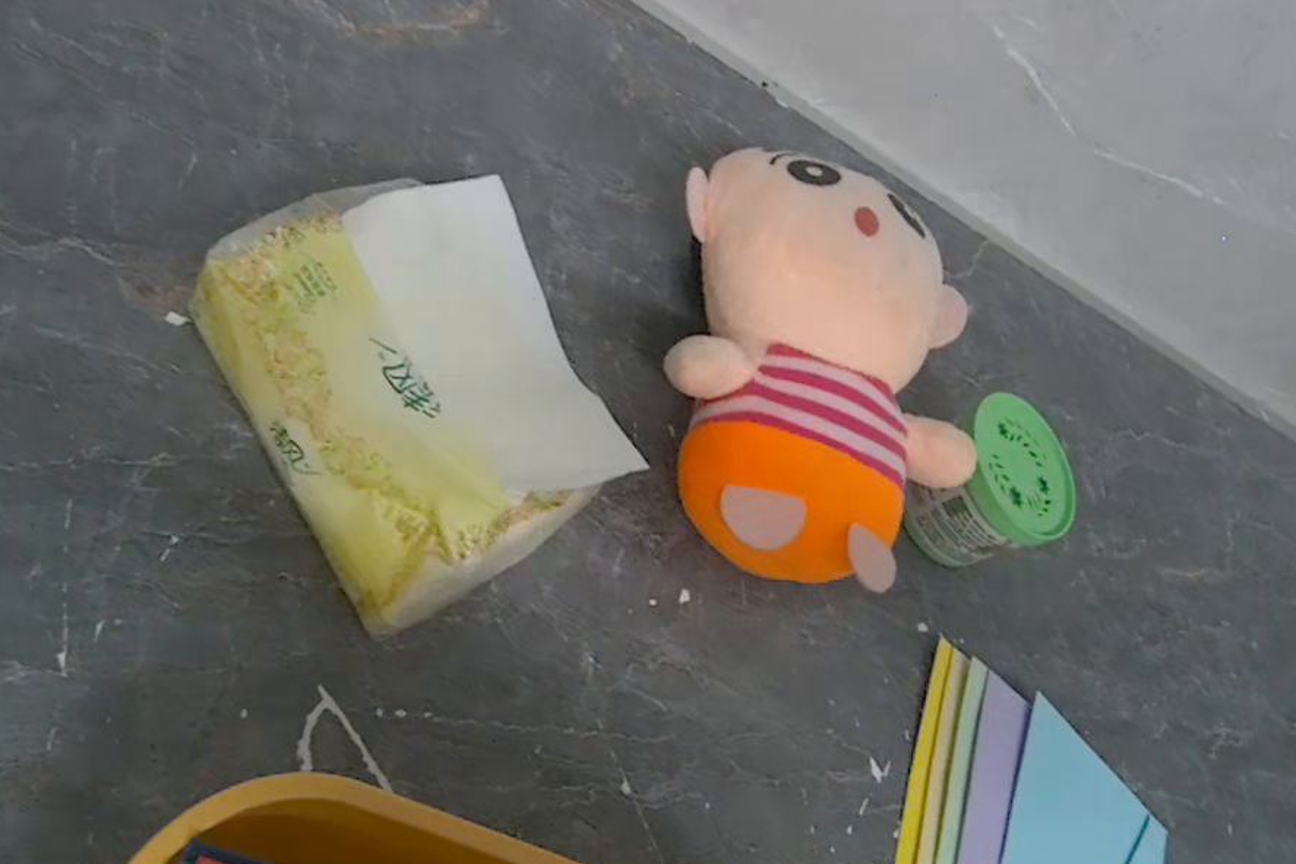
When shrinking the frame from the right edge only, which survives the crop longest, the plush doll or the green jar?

the plush doll

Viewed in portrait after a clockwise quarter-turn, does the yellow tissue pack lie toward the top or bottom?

top

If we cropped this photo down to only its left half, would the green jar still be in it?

no

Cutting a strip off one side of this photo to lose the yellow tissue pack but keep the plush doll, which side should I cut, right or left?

left

